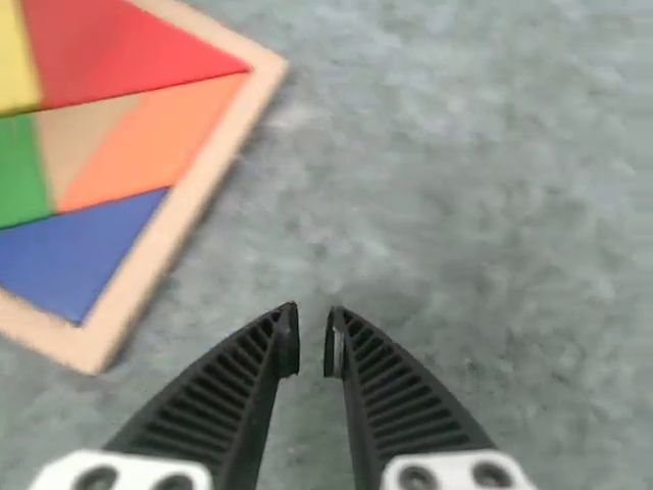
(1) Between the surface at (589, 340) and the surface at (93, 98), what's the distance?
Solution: 7 inches
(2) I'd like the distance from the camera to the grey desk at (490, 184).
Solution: 7 inches
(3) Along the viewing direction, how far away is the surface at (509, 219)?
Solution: 7 inches
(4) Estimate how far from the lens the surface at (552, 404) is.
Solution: 6 inches
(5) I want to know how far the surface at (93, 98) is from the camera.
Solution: 6 inches
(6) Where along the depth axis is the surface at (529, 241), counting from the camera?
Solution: 7 inches
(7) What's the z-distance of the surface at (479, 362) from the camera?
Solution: 6 inches
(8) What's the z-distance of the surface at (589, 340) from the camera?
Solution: 7 inches
